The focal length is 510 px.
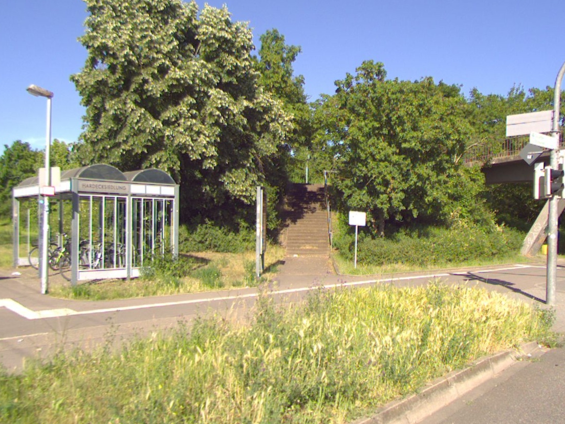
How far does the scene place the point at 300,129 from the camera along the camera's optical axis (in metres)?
25.5

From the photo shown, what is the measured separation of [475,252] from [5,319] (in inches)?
744

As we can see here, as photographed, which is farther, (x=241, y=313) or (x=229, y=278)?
(x=229, y=278)

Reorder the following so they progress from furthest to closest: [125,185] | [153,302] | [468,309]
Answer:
[125,185] → [153,302] → [468,309]

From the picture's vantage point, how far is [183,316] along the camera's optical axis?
8.93m

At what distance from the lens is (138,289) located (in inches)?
484

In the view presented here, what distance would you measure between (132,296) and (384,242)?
9804mm

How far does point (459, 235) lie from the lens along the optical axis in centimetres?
2111

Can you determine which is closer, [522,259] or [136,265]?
[136,265]

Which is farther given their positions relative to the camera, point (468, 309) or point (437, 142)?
point (437, 142)

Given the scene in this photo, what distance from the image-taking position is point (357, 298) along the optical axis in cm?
675

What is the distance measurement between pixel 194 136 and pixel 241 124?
4709mm

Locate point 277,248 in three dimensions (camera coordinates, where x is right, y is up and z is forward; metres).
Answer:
(-0.20, -1.53, 21.99)

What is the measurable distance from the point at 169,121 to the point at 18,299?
10.1 meters

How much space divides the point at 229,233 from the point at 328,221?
6615 millimetres

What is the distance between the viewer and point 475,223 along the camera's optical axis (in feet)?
76.3

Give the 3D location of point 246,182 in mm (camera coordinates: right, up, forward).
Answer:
(-1404, 1120, 20236)

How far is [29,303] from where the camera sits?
10405 millimetres

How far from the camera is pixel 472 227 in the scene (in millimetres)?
22693

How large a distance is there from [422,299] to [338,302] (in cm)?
133

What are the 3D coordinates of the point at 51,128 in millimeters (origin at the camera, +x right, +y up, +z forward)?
(-5333, 1842, 11985)

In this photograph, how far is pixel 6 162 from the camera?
209 feet

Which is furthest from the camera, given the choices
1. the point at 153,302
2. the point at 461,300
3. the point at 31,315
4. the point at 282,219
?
the point at 282,219
